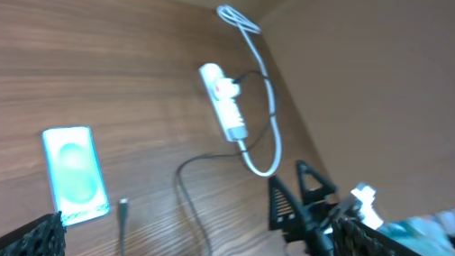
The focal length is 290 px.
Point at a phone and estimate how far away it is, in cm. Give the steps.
Position in the image: (75, 175)
Endpoints: (62, 127), (85, 220)
Size in pixels = sqrt((85 - 62)^2 + (220 - 127)^2) = 96 px
Physical size ≈ 14.4 cm
Depth = focal length * physical size / size in pixels = 290 * 14.4 / 96 = 43.5 cm
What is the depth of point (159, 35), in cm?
69.6
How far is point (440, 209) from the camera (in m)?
0.770
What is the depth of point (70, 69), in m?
0.506
